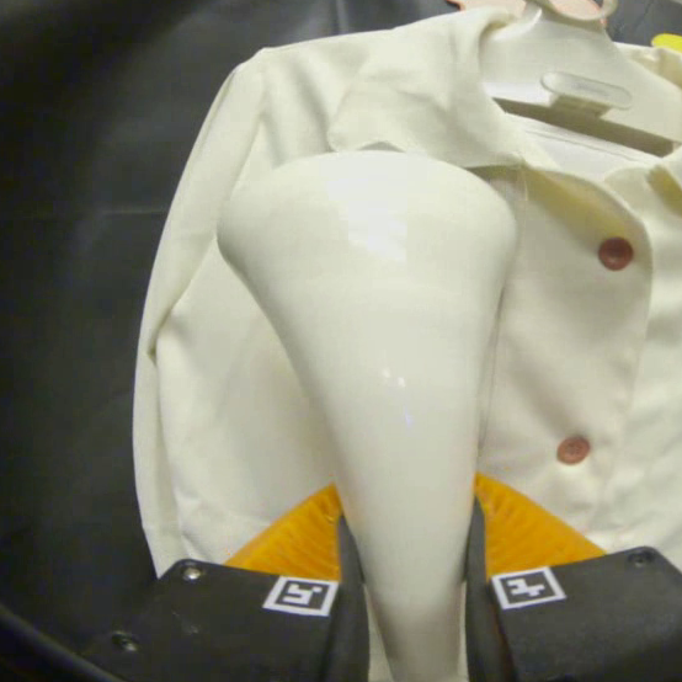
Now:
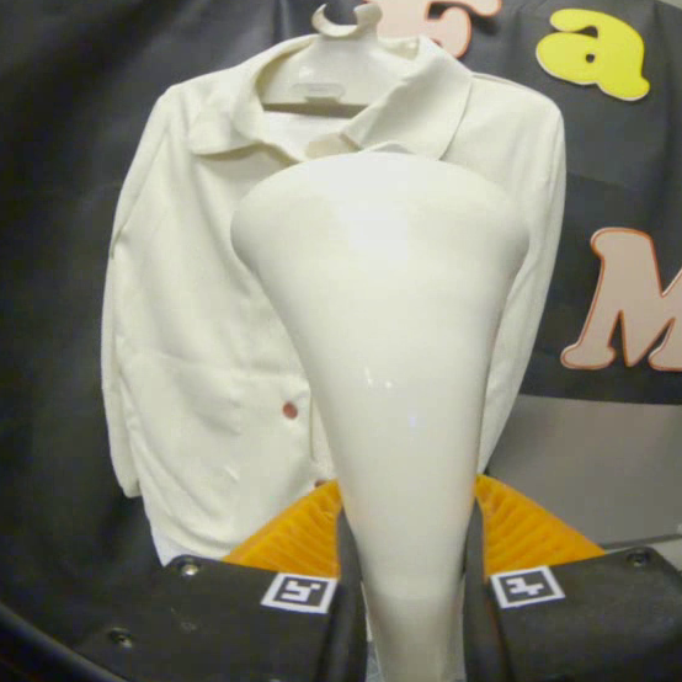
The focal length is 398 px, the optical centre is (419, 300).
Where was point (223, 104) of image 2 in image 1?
[405, 79]
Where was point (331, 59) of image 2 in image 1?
[572, 51]
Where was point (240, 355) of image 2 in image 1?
hidden
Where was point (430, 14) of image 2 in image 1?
hidden
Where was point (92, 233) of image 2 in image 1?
[102, 276]
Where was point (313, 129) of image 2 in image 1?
[582, 151]
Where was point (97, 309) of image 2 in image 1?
[115, 386]
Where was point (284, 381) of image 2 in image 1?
hidden
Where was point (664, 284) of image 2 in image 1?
out of view
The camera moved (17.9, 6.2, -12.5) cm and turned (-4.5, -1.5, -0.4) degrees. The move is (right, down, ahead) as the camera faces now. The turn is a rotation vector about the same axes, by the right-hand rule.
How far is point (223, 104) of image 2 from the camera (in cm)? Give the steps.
Match in image 1: (405, 79)
Lens distortion: too large to triangulate
Depth ~ 29.2 cm
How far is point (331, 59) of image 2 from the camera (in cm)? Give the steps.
Match in image 1: (572, 51)
Lens distortion: too large to triangulate
Depth ~ 29.1 cm
